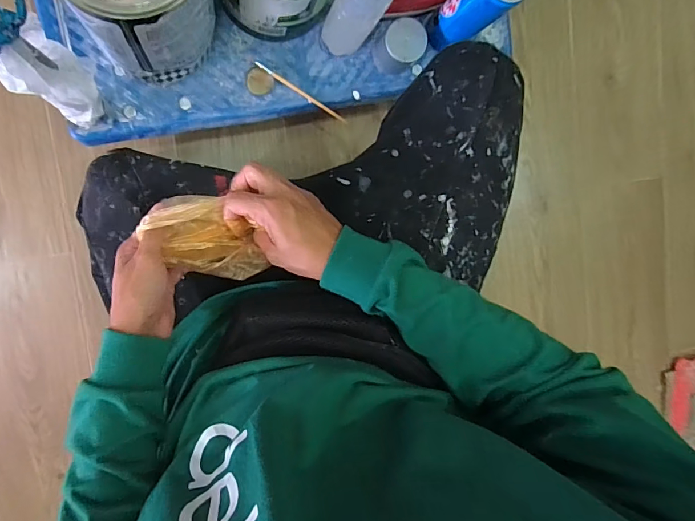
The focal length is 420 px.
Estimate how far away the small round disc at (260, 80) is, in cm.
61.3
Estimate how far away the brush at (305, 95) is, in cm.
62.4
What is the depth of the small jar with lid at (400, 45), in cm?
61.2
